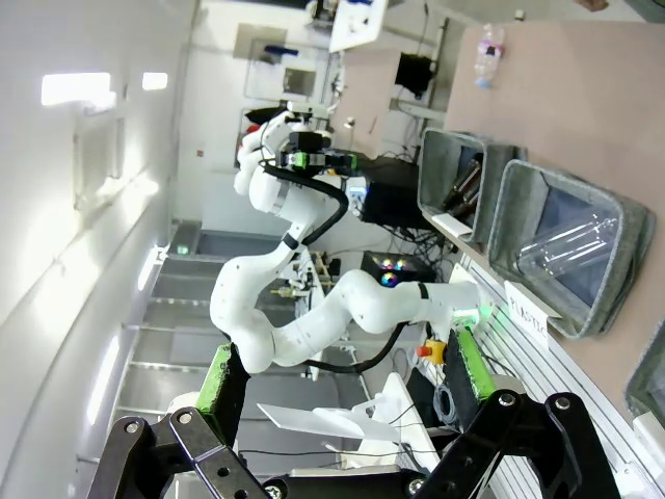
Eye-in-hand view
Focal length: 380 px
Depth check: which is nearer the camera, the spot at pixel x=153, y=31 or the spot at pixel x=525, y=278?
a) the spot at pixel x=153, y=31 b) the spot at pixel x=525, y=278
b
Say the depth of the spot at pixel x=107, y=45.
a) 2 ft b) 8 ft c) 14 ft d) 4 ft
b
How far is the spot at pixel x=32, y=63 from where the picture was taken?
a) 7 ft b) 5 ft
b
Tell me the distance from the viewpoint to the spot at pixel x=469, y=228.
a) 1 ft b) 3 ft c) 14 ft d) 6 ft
b
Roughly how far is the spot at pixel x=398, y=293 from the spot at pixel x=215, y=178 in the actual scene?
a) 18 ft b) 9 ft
a
